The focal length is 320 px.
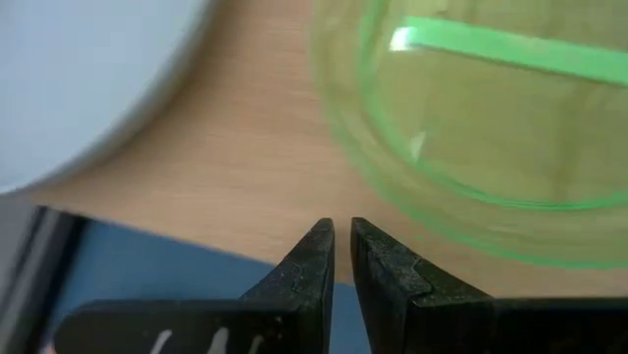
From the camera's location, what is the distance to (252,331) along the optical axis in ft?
0.115

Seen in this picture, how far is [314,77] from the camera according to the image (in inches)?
4.71

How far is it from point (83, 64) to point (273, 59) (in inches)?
3.42

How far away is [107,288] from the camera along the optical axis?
0.280 meters

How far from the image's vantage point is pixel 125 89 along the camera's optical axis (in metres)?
0.129

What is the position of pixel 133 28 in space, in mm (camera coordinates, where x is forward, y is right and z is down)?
(138, -80, -67)

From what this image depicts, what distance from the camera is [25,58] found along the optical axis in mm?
149

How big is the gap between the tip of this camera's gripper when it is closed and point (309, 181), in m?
0.023

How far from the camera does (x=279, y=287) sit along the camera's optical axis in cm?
6.2

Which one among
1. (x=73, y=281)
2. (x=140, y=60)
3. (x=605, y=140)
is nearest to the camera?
(x=605, y=140)

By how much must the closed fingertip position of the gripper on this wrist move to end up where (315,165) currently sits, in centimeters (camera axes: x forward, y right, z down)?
(0.3, -1.1, -2.4)

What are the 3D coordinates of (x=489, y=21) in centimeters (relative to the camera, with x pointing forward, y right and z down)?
(11.1, 6.1, -5.6)

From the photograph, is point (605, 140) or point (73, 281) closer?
point (605, 140)

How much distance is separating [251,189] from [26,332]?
0.303m

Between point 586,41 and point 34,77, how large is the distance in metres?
0.220

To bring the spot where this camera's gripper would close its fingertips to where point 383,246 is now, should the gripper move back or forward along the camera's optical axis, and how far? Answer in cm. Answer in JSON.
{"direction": "back", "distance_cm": 2.9}

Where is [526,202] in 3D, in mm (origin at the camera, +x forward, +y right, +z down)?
(99, 66, 7)

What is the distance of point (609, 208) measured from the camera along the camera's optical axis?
0.094m

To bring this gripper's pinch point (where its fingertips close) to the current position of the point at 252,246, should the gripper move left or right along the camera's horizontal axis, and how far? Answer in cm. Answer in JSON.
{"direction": "left", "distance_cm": 3.3}

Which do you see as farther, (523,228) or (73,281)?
(73,281)

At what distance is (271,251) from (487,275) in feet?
0.229

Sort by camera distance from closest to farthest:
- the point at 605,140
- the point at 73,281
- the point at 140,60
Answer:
the point at 605,140 → the point at 140,60 → the point at 73,281

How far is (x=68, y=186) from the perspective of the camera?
13.4 cm

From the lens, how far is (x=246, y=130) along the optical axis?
12.1cm

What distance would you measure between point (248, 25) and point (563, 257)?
0.457 ft

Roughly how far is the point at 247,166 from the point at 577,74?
4.49 inches
